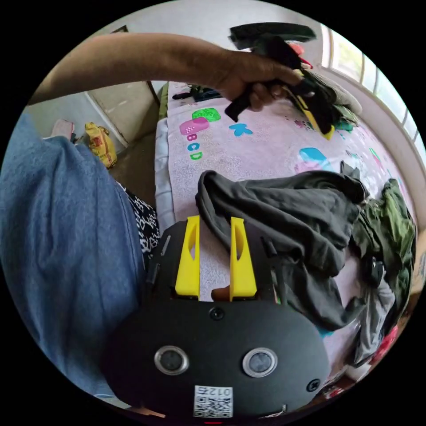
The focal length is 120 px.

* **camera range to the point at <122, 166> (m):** 1.62
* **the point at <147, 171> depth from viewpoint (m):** 1.49
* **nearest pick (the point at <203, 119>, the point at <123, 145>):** point at <203, 119>
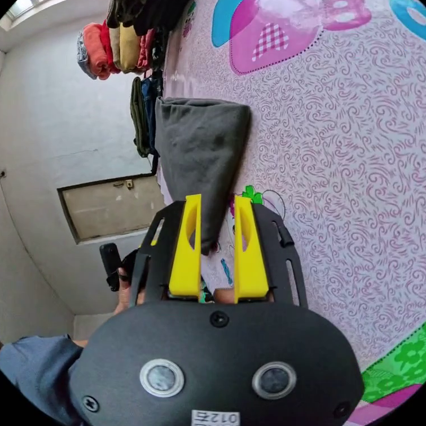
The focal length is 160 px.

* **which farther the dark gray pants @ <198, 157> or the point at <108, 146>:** point at <108, 146>
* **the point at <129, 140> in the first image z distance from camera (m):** 1.76
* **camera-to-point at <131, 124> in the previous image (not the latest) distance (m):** 1.52
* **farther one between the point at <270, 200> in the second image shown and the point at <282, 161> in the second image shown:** point at <270, 200> in the second image shown
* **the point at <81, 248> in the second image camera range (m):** 2.03
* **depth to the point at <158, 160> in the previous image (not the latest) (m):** 0.42
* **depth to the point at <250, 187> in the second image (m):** 0.18
